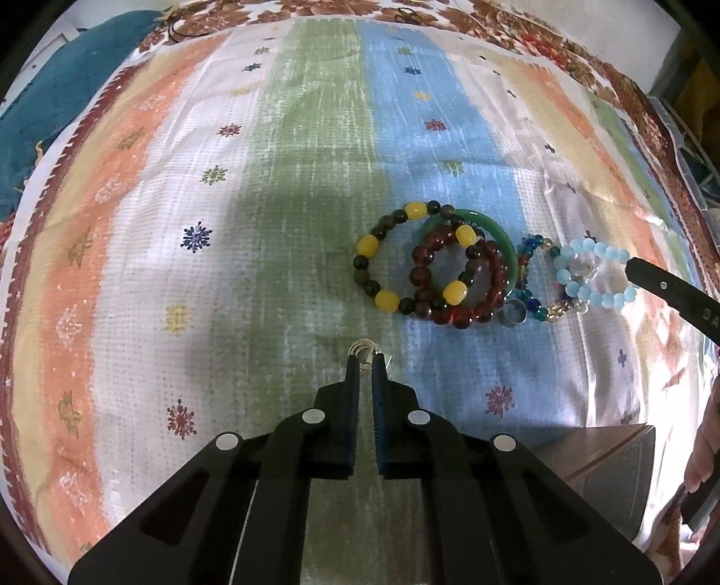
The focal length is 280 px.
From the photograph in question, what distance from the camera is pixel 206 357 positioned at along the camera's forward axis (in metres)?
0.132

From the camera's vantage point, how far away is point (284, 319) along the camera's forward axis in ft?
0.486

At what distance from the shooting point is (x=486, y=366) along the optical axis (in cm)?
15.6

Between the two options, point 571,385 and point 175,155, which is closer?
point 571,385

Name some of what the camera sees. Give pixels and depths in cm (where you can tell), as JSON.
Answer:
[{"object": "striped cloth", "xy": [288, 189], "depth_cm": 17.8}, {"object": "multicolored glass bead bracelet", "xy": [536, 279]}, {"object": "dark red bead bracelet", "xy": [455, 279]}, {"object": "teal fabric", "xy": [59, 104]}, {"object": "small metal ring", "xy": [515, 313]}, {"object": "green bangle", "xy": [495, 230]}]

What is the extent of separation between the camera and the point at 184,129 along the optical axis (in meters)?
0.186

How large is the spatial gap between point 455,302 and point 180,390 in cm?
16.4

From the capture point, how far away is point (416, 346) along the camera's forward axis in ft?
0.508

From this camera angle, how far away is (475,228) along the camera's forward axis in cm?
17.7

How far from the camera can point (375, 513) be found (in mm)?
117

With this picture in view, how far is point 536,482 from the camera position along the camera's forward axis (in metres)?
0.046

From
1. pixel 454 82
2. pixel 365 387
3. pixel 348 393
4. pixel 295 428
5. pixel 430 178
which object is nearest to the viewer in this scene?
pixel 295 428

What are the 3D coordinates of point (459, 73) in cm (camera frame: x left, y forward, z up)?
(-12.4, 25.9, 29.5)

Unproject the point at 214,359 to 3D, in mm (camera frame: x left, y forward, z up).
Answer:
(82, 133, -34)

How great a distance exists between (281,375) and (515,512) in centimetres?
12.4

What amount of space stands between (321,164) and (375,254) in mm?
85

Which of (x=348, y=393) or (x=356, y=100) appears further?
(x=356, y=100)
